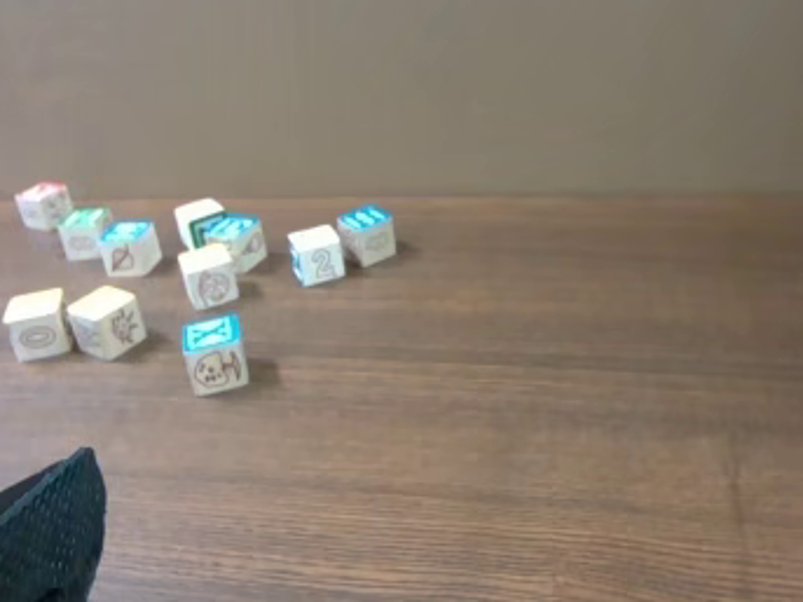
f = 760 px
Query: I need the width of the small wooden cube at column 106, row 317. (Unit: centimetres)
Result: The small wooden cube at column 106, row 317: about 4.1cm.
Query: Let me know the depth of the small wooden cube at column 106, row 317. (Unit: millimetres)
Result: Roughly 447mm.
